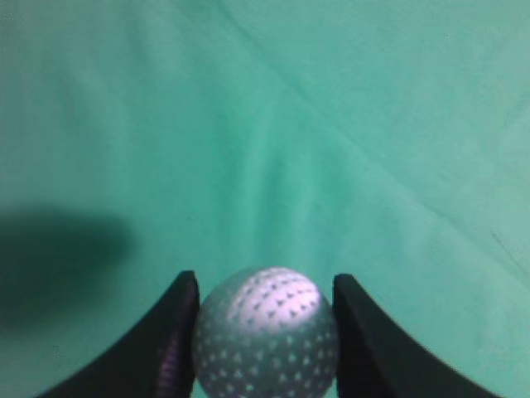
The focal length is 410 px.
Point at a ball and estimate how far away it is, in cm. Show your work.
Position in the image: (266, 343)
Endpoints: (194, 332), (336, 332)
Size in the image = 336 − 194 = 142 px
Actual size ≈ 3.5 cm
Distance from the camera = focal length × actual size / size in the image = 410 × 3.5 / 142 = 10.1 cm
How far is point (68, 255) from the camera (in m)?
0.242
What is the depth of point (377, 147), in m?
0.235
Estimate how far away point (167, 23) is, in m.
0.238
